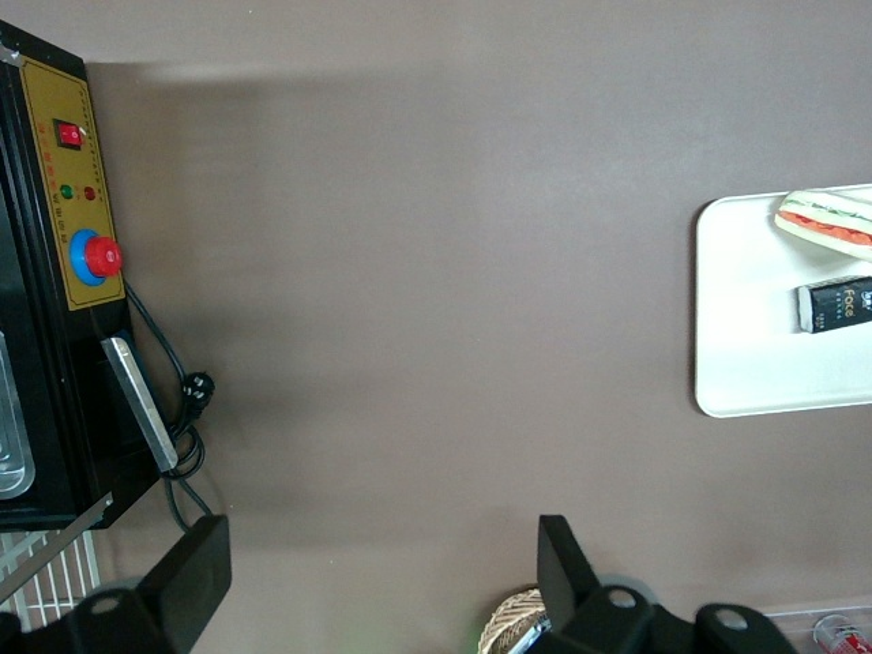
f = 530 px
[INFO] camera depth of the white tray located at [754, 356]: 23.8 in
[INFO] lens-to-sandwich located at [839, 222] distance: 20.7 in
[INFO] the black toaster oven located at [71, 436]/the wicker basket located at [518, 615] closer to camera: The black toaster oven
